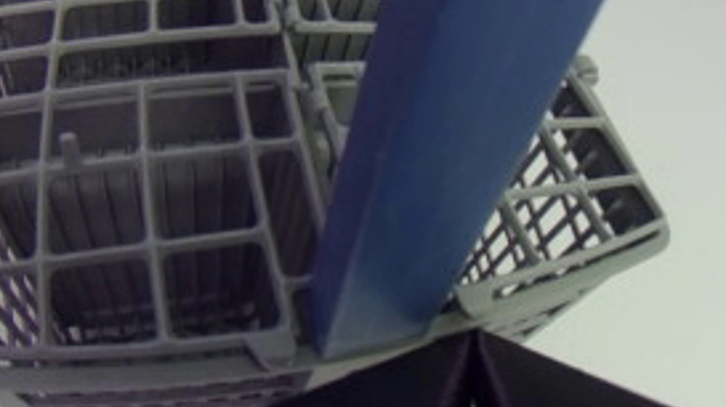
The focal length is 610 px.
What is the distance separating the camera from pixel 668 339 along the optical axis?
0.250 meters

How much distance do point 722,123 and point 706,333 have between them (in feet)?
0.566

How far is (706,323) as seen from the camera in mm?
259

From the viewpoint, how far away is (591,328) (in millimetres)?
245

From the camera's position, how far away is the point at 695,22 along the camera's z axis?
42.2cm

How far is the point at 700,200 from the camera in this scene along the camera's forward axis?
306 millimetres

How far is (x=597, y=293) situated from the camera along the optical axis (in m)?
0.255

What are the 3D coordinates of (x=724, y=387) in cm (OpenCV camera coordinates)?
(16.8, 9.0, 24.1)

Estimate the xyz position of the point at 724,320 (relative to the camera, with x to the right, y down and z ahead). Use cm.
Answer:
(18.0, 6.2, 26.2)

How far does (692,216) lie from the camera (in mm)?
297

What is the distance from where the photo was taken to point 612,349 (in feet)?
0.790

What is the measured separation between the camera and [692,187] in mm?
311

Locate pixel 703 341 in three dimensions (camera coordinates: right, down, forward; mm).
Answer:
(161, 69, 253)
